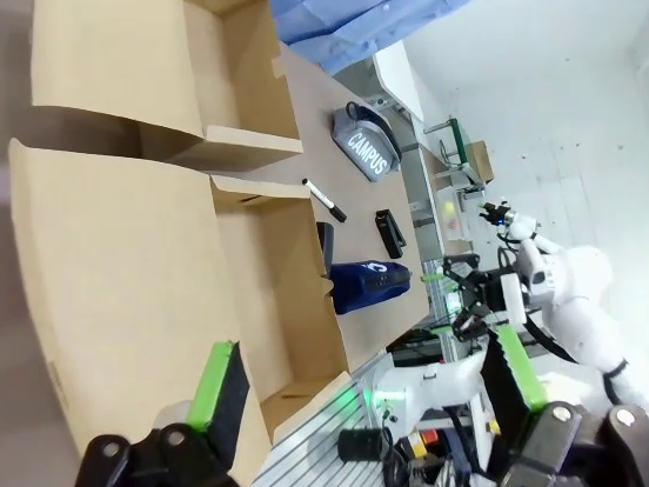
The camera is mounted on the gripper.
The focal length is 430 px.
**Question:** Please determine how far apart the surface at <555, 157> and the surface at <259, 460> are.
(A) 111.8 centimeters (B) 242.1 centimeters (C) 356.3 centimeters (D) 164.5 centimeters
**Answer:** (C) 356.3 centimeters

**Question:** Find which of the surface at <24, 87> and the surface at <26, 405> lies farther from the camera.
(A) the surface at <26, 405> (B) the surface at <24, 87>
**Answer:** (B) the surface at <24, 87>

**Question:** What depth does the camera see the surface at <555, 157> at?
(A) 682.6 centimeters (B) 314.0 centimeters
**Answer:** (B) 314.0 centimeters

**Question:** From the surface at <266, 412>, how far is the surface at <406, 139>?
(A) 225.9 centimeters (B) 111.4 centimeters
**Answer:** (A) 225.9 centimeters

